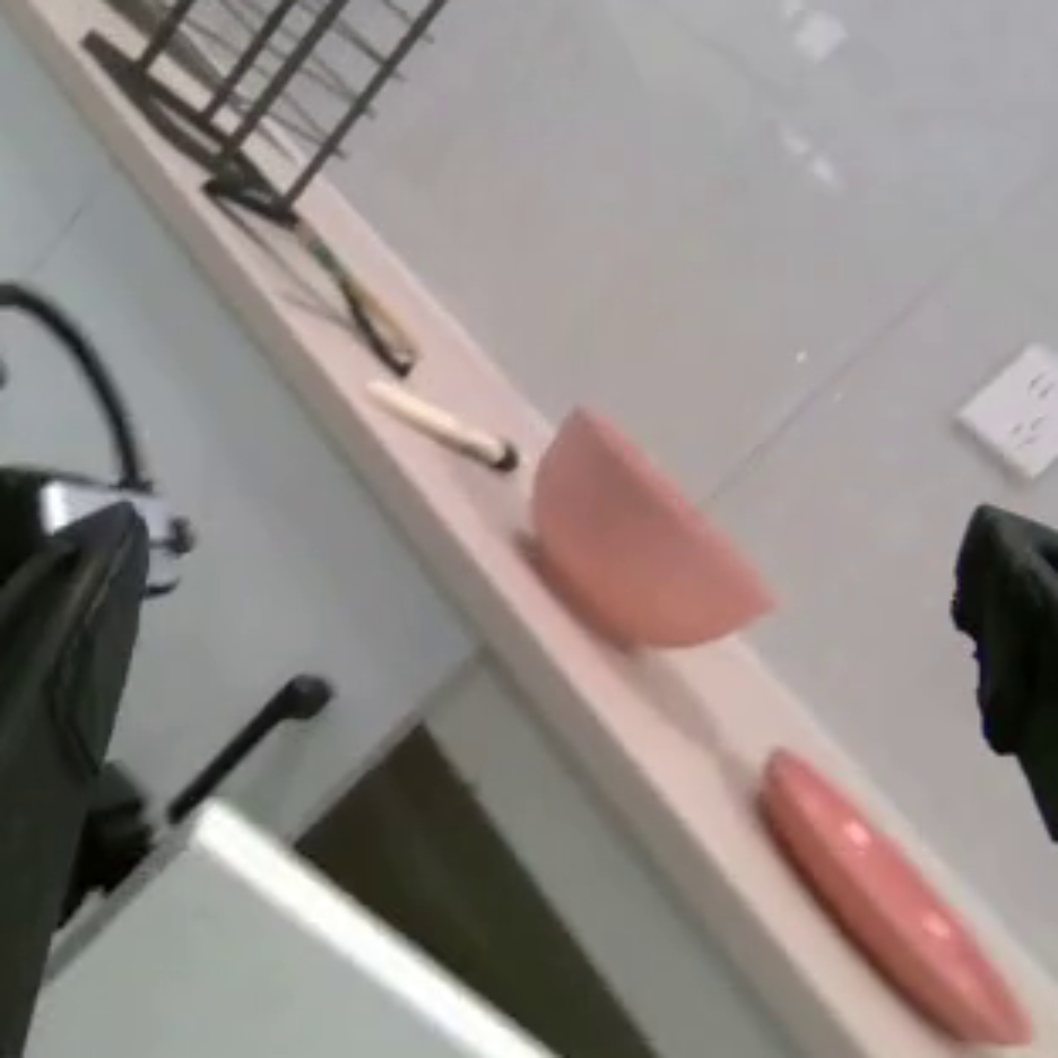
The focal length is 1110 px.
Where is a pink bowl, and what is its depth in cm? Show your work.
Location: (642, 540)
Opposite edges: (539, 463), (716, 640)
Size in pixels = √((716 − 539)² + (640 − 463)²) = 250 px
True size ≈ 12.5 cm
Distance = focal length × true size ÷ size in pixels = 1110 × 12.5 ÷ 250 = 55.5 cm
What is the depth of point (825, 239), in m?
1.06
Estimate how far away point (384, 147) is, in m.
1.35
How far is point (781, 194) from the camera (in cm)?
108.7
